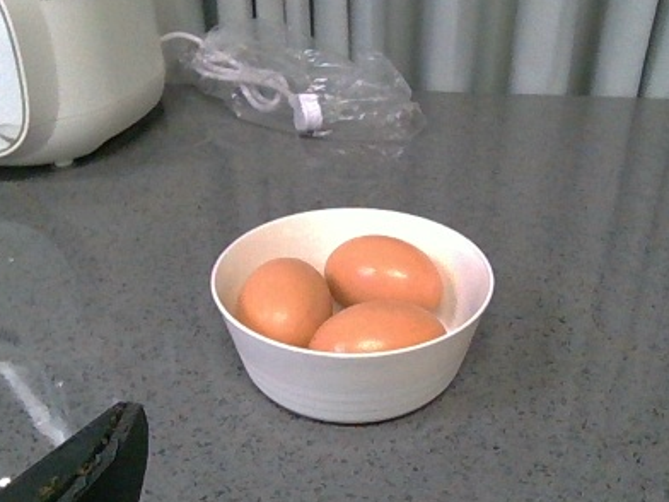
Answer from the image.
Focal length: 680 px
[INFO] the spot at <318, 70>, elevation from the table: 0.05 m
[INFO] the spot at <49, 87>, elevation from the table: 0.07 m
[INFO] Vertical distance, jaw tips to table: 0.12 m
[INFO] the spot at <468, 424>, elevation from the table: 0.00 m
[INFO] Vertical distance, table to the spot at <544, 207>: 0.00 m
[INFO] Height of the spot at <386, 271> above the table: 0.04 m
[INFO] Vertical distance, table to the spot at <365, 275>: 0.04 m
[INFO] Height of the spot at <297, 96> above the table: 0.03 m
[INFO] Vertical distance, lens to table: 0.20 m
